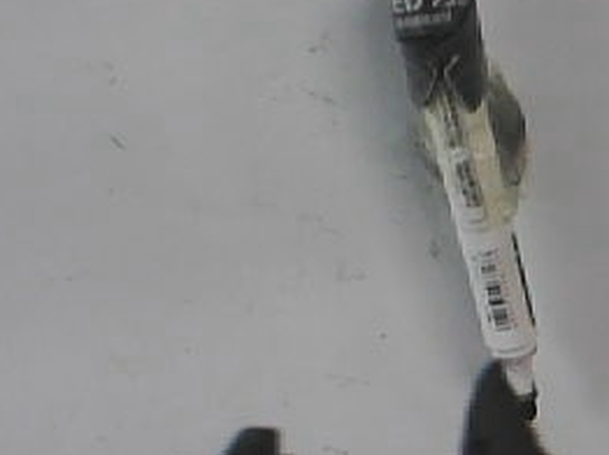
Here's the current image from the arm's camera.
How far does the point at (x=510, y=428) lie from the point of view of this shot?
11.1 cm
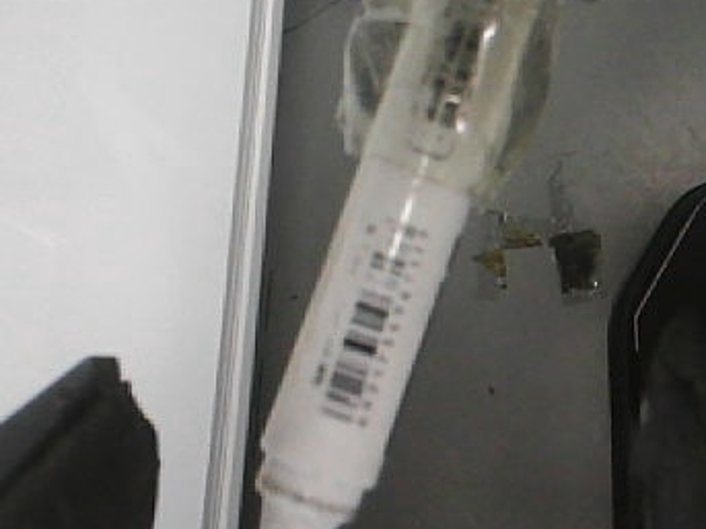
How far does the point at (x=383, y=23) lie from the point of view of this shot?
13.1 cm
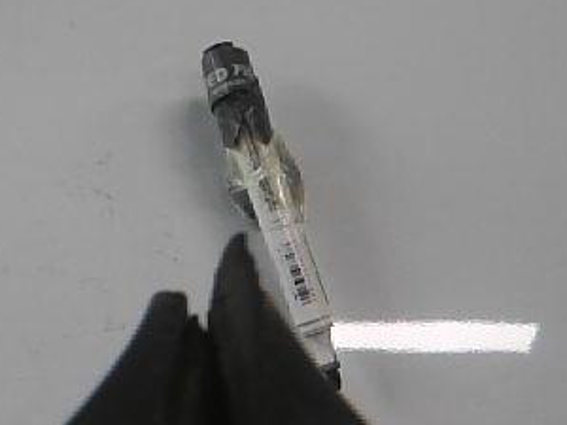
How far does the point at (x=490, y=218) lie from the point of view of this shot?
38.3 cm
